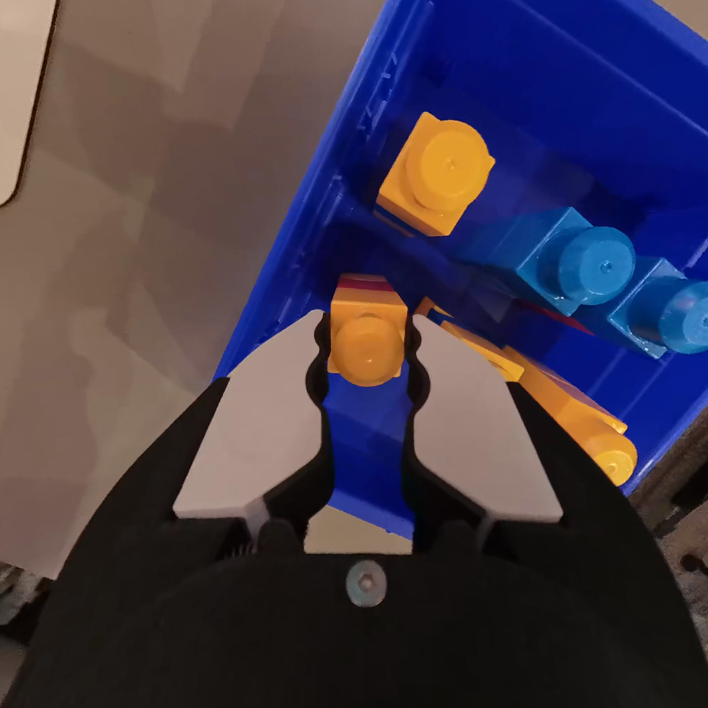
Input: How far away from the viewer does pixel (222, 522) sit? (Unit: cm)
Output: 6.4
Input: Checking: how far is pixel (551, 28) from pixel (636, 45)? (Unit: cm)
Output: 3.4
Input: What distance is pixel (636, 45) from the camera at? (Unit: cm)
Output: 12.9
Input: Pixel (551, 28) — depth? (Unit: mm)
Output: 140
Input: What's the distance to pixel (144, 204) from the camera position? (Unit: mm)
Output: 240
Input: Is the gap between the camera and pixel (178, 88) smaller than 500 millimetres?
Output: Yes.
